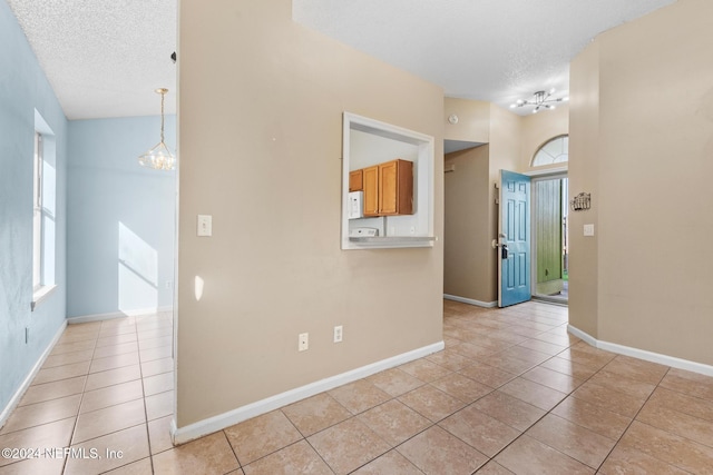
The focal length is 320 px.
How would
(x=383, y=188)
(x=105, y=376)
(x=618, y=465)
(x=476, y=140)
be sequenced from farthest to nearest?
(x=476, y=140) → (x=383, y=188) → (x=105, y=376) → (x=618, y=465)

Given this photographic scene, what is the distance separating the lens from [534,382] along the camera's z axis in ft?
8.44

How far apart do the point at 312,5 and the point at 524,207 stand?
177 inches

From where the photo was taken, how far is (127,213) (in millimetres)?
4441

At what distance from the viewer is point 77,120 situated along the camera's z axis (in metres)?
4.10

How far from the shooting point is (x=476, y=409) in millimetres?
2156

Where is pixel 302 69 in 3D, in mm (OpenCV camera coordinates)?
(-386, -1201, 2277)

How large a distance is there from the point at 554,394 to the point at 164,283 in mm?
4984

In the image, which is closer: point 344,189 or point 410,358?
point 344,189

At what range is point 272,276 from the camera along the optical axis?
2164mm

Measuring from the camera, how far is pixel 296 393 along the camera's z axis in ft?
7.44

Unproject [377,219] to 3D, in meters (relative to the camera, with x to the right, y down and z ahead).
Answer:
(0.30, -0.26, 4.66)

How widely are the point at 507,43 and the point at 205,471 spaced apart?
4.35 m

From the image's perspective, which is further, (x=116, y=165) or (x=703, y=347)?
(x=116, y=165)

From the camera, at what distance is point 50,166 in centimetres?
347

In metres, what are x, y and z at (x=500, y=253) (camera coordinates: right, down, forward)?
(2.25, 0.24, 4.98)

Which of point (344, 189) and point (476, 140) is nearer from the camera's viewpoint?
point (344, 189)

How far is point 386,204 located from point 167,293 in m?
3.54

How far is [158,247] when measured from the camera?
4695 millimetres

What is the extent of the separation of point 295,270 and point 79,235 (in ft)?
12.0

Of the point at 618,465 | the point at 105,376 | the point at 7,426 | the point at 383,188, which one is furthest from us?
the point at 383,188

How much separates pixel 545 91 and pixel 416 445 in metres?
4.80

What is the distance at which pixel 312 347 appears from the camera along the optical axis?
236cm
